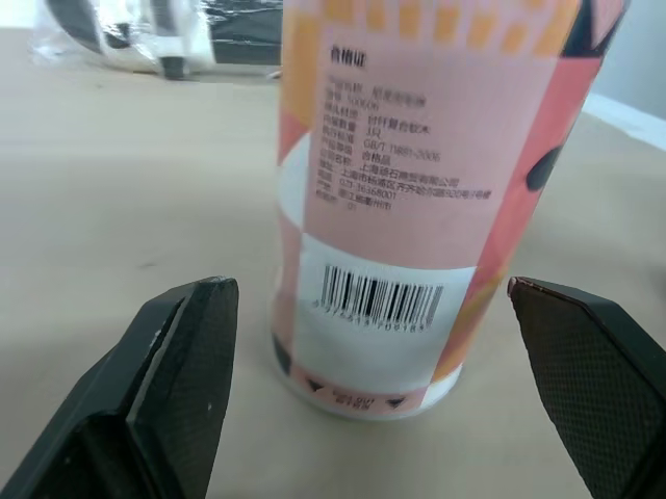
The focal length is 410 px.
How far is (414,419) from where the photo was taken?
0.11 meters

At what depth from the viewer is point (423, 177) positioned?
0.237 ft

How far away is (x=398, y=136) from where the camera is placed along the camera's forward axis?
69 millimetres

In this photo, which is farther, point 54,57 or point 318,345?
point 54,57

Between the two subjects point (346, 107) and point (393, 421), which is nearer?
point (346, 107)

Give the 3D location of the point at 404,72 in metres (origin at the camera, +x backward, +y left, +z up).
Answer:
(-0.064, -0.011, 0.028)

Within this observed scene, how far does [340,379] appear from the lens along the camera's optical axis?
4.05 inches

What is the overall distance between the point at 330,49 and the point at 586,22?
4.1 centimetres

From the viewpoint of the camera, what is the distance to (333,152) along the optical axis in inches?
2.93

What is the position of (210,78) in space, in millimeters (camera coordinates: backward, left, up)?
(-346, 108, 147)

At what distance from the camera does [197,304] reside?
75 mm

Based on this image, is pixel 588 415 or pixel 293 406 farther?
pixel 293 406

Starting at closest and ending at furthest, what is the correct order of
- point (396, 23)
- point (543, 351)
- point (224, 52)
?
1. point (396, 23)
2. point (543, 351)
3. point (224, 52)

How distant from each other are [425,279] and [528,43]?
0.151 ft

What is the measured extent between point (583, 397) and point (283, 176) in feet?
0.24

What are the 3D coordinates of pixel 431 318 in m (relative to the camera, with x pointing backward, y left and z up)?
(-0.092, -0.022, -0.016)

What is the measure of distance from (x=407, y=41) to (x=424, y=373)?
0.250ft

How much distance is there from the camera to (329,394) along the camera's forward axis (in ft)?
0.35

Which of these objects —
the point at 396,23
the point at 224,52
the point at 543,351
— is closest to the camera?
the point at 396,23

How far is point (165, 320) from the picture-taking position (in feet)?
0.22

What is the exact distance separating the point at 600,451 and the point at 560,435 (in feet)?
0.04

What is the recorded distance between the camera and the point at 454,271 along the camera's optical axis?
0.280ft

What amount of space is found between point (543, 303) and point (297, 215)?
5.6cm
